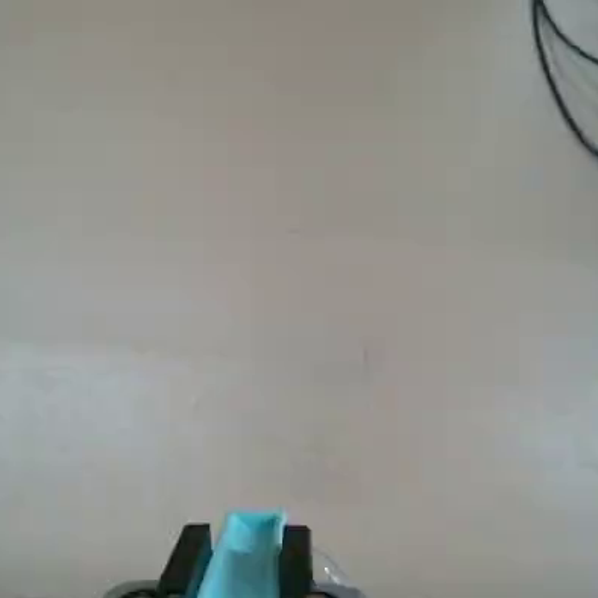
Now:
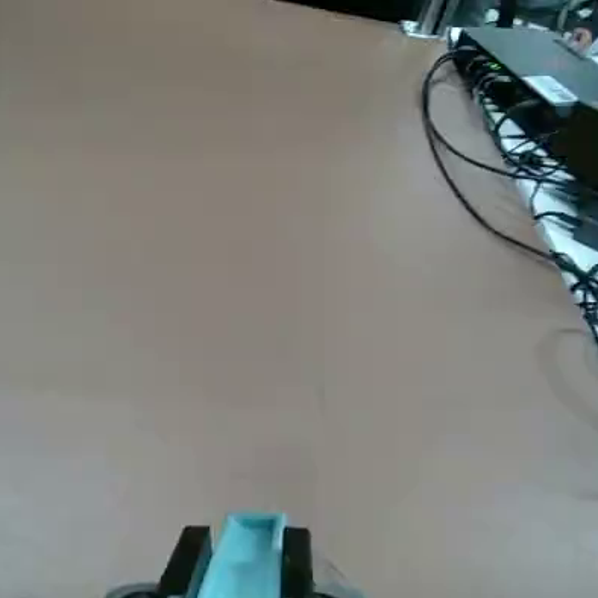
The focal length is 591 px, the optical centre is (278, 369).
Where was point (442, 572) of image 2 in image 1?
[469, 553]
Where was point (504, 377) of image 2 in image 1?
[572, 339]
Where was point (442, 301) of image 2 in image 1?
[516, 244]
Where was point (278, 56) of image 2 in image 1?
out of view
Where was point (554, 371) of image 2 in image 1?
out of view
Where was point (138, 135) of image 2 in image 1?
[192, 32]
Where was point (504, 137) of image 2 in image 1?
out of view
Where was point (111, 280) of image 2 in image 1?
[158, 221]
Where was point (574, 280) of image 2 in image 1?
out of view
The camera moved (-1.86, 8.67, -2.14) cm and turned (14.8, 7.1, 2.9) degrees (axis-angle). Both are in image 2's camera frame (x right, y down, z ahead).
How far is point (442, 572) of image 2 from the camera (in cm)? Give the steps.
Match in image 1: (469, 553)
Lens distortion: small
With the camera's turn undone = (469, 553) rotated by (-14.8, -7.1, -2.9) degrees = (422, 720)
Disparity in y = 720 - 572 = 148 px
Pixels from centre = 720 - 369 = 351 px
Depth = (focal length * move down - pixels from centre * move ahead) / disparity = (591 * 8.67 - 351 * (-2.14)) / 148 = (5123.97 - (-751.14)) / 148 = 5875.11 / 148 = 39.7 cm
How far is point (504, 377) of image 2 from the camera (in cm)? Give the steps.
Match in image 1: (572, 339)
Lens distortion: small
With the camera's turn undone = (572, 339) rotated by (-14.8, -7.1, -2.9) degrees = (491, 478)
Disparity in y = 478 - 377 = 101 px
Pixels from centre = 478 - 369 = 109 px
Depth = (focal length * move down - pixels from centre * move ahead) / disparity = (591 * 8.67 - 109 * (-2.14)) / 101 = (5123.97 - (-233.26)) / 101 = 5357.23 / 101 = 53.0 cm
